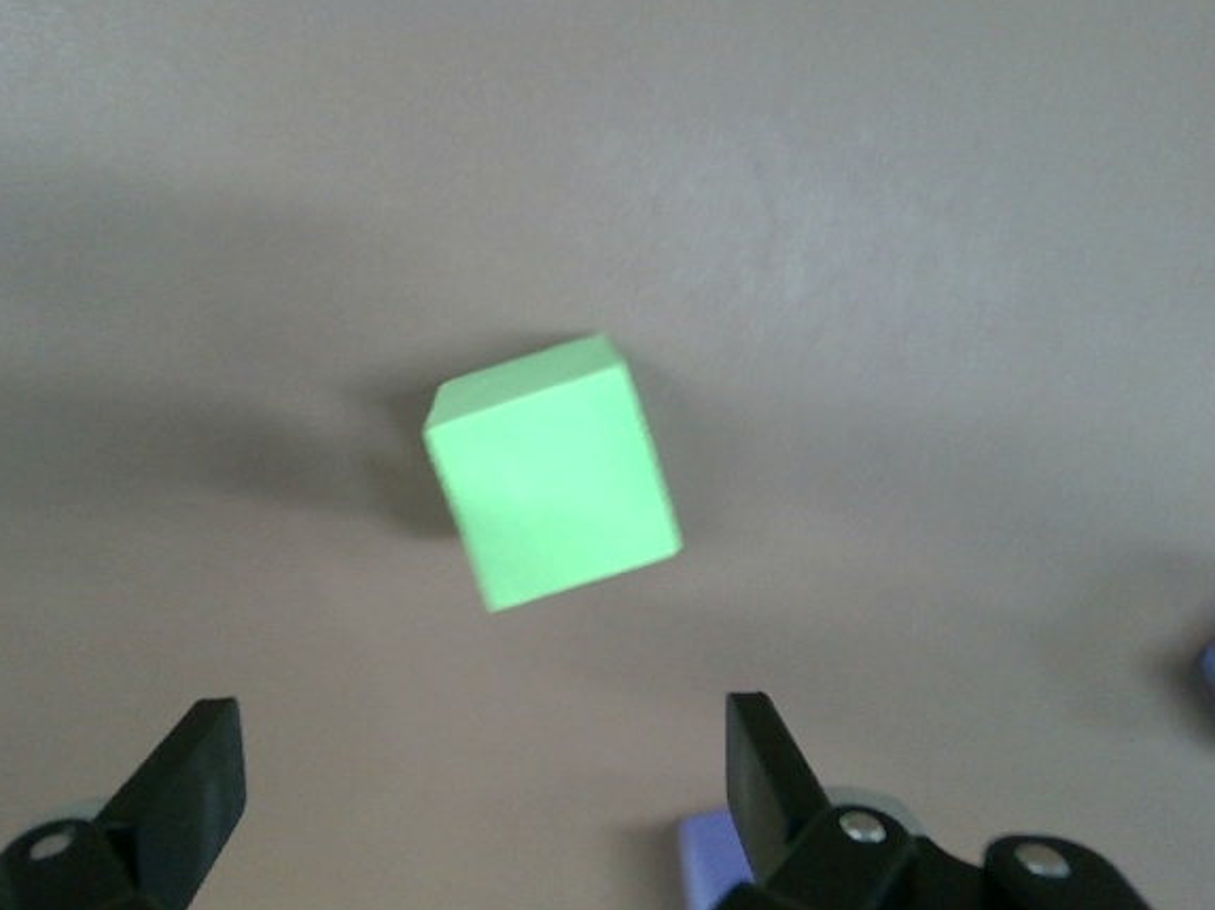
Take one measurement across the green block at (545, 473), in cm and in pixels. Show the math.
Physical span ≈ 5.9 cm
Endpoints: (450, 506), (651, 438)
Span in the image = √((651 − 450)² + (506 − 438)²) = 212 px
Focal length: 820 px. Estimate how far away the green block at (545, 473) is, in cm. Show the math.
Depth = focal length × physical span / span in the image = 820 × 5.9 / 212 = 22.8 cm
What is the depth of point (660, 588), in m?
0.31
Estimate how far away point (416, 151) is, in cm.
26.6
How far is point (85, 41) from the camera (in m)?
0.25
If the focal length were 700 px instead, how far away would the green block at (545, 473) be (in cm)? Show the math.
Depth = focal length × physical span / span in the image = 700 × 5.9 / 212 = 19.5 cm
